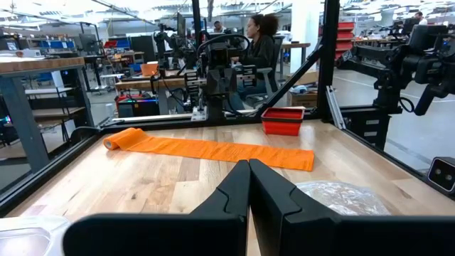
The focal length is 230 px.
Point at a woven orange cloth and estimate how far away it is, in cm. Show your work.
Pixel: (131, 139)
Edges: (107, 137), (313, 159)
Apparent span = sqrt((313 - 107)^2 + (159 - 137)^2) = 207 px
True span: about 54.4 cm
Distance from the camera = focal length * true span / apparent span = 230 * 54.4 / 207 = 60.4 cm
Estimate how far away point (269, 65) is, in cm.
231.0
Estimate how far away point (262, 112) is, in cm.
77.2
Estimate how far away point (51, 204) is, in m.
0.413
